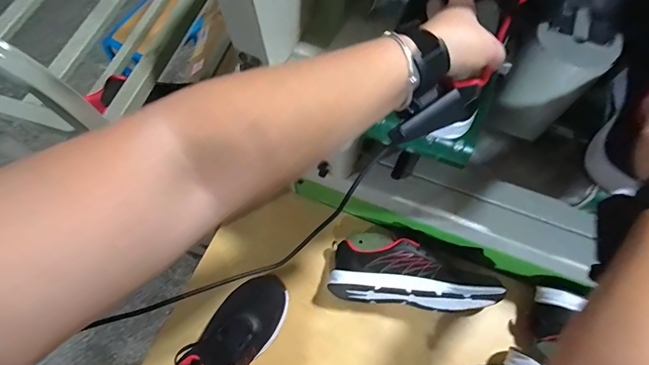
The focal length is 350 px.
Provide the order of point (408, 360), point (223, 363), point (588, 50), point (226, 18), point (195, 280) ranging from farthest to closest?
point (195, 280) > point (408, 360) > point (223, 363) > point (588, 50) > point (226, 18)

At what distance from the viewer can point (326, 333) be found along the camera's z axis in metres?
0.576

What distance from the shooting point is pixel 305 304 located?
1.925 ft

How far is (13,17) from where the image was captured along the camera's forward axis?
1.384 ft

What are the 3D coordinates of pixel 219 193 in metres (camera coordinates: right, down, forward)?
(-0.069, 0.008, 0.233)

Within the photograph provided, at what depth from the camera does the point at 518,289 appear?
0.584 meters

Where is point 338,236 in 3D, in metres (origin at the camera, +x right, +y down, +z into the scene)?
(0.024, 0.098, 0.633)

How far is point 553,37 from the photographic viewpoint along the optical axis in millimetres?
429

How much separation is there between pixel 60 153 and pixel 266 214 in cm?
46.9

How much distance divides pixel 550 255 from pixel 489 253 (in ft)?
0.267

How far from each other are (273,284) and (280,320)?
5.7 centimetres

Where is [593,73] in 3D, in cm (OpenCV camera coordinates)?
(32.1, -13.0, 42.2)

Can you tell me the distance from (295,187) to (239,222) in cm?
12.1

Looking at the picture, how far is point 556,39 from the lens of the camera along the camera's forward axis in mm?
428

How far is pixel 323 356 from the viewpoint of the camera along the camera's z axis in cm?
56.4

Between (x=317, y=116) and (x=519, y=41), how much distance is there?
390 mm

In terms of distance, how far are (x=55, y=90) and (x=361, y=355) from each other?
0.523 m

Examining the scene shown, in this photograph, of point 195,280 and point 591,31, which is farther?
point 195,280

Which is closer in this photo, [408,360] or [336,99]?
[336,99]

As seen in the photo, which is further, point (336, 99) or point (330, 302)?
point (330, 302)

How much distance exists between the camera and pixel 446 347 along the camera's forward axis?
1.834ft

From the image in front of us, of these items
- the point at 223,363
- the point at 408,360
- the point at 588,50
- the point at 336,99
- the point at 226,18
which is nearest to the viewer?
the point at 336,99

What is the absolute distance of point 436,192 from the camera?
53.9 cm
